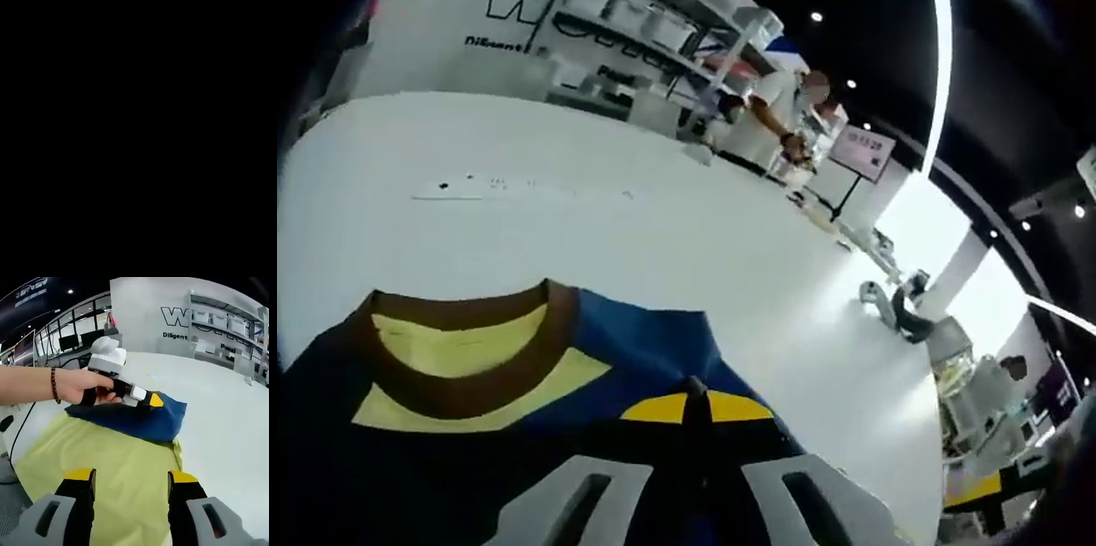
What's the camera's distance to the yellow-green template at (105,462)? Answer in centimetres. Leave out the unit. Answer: 19.8
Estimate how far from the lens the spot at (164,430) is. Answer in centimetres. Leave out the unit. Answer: 24.7
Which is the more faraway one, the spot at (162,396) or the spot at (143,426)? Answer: spot at (162,396)
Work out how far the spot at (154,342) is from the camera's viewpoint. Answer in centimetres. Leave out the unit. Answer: 231.7
